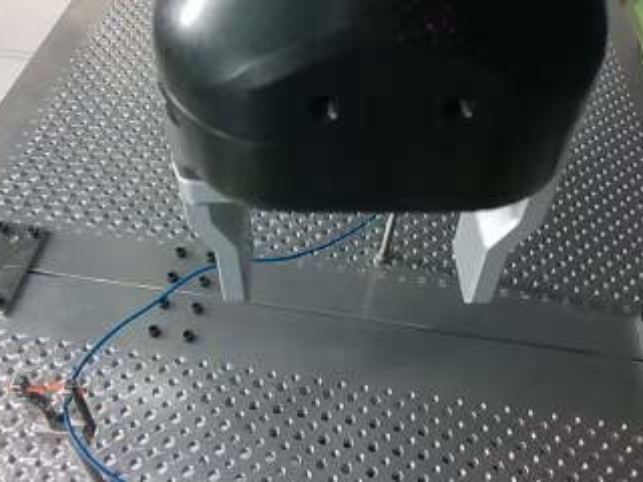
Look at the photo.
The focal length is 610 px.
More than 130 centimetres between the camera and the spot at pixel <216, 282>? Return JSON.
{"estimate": false}
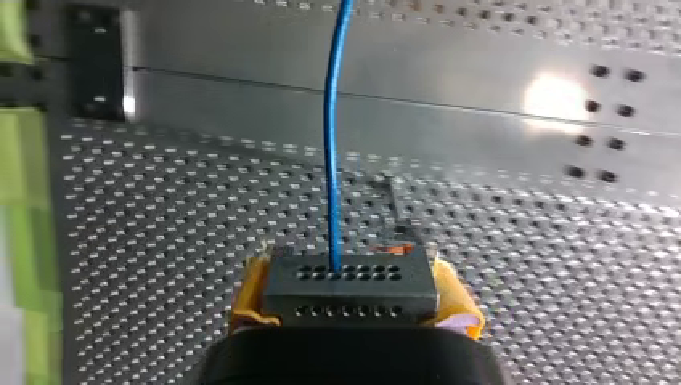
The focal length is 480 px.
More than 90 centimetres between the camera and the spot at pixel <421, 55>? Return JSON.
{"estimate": false}
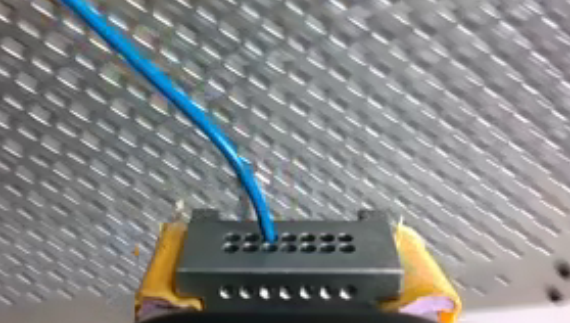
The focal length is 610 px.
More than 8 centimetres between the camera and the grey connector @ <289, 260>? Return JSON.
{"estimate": true}
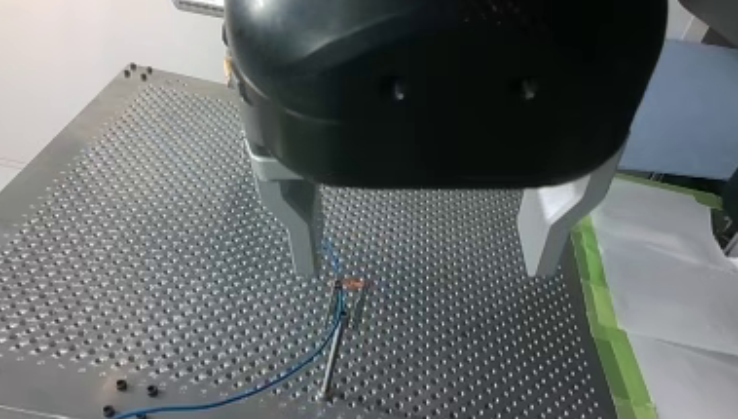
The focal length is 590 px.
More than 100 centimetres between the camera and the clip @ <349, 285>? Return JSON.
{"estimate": false}
